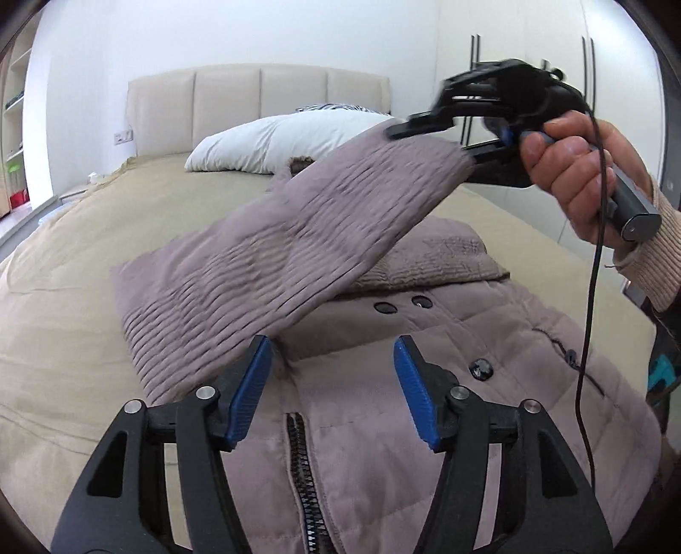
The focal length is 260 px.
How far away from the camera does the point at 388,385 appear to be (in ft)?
0.499

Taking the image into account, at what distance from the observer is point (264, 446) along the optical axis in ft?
0.376

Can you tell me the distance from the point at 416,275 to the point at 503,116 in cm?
17.3

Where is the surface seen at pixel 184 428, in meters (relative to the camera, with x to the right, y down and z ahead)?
(-0.041, 0.042, 0.055)

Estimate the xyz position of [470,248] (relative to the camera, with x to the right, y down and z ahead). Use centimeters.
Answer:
(18.6, -3.8, 32.5)

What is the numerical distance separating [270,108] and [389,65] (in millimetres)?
1098

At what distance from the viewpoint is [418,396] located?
80 mm

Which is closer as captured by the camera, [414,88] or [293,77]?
[293,77]

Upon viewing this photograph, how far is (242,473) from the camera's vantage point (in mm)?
99

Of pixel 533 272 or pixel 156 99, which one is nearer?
pixel 533 272

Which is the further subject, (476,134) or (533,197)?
(476,134)

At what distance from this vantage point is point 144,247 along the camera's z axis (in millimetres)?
334

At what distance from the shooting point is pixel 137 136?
3.708 feet

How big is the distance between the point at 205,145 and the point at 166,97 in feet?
2.781

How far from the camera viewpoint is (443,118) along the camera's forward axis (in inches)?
5.49

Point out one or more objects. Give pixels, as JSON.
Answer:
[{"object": "sleeve", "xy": [298, 238]}, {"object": "coat", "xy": [512, 380]}]

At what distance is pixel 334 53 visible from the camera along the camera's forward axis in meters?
1.413

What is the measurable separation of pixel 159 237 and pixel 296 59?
170.7 centimetres
